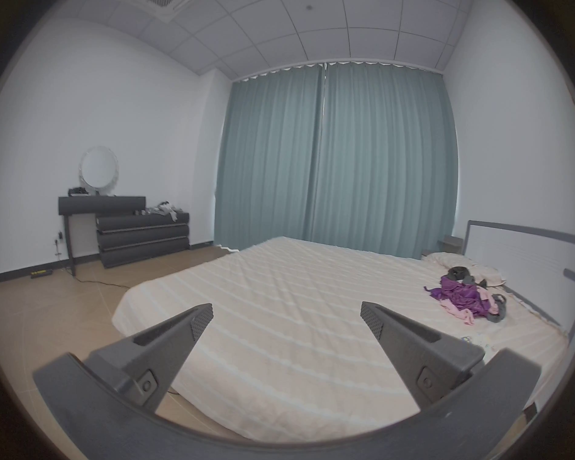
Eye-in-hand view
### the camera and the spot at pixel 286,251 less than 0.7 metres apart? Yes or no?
no

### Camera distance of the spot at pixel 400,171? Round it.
1.5 metres

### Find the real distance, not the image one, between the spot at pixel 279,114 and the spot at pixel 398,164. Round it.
1.6 metres

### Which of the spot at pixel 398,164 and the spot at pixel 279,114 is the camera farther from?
the spot at pixel 279,114

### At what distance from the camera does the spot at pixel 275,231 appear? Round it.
2.0 metres

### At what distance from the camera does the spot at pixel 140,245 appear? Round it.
1.4 metres

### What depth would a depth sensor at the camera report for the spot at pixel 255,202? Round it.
2.1 metres

